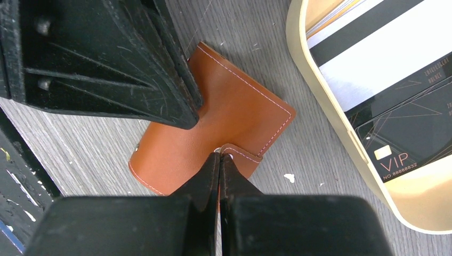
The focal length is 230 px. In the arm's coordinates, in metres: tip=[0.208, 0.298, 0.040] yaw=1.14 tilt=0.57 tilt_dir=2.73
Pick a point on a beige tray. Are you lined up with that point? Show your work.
Beige tray: at (416, 194)
Spot straight below the gripper: (219, 142)
Error right in the picture ≈ 0.152 m
Error up in the picture ≈ -0.039 m
Picture right, in the arm's axes = (cos(yaw), sin(yaw)) = (cos(1.14), sin(1.14)) = (0.418, 0.909)
Picture up, in the arm's axes = (-sin(yaw), cos(yaw)) = (-0.909, 0.418)
Move = error right × picture right + error up × picture up = 0.152 × (0.418, 0.909) + (-0.039) × (-0.909, 0.418) = (0.099, 0.122) m
Goal = tip + move = (0.208, 0.298) + (0.099, 0.122) = (0.307, 0.420) m
Distance to move = √(0.099² + 0.122²) = 0.157 m
Lined up (within 0.02 m)? 0.157 ≥ 0.02, so no
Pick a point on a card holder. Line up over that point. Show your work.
Card holder: at (247, 117)
Spot straight below the gripper: (219, 142)
Error right in the picture ≈ 0.017 m
Error up in the picture ≈ 0.027 m
Picture right, in the arm's axes = (cos(yaw), sin(yaw)) = (cos(1.14), sin(1.14)) = (0.418, 0.909)
Picture up, in the arm's axes = (-sin(yaw), cos(yaw)) = (-0.909, 0.418)
Move = error right × picture right + error up × picture up = 0.017 × (0.418, 0.909) + 0.027 × (-0.909, 0.418) = (-0.017, 0.027) m
Goal = tip + move = (0.208, 0.298) + (-0.017, 0.027) = (0.191, 0.325) m
Distance to move = √((-0.017)² + 0.027²) = 0.032 m
Already lined up (within 0.02 m)? 0.032 ≥ 0.02, so no
